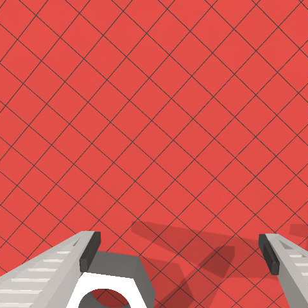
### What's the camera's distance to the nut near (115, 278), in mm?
around 124 millimetres

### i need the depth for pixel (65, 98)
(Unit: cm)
around 13 centimetres

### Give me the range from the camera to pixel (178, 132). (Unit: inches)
around 5 inches

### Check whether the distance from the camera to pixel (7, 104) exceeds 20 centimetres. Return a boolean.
false

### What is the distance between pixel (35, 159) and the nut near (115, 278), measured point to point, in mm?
around 57 millimetres

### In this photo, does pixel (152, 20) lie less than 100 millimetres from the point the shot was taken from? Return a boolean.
false

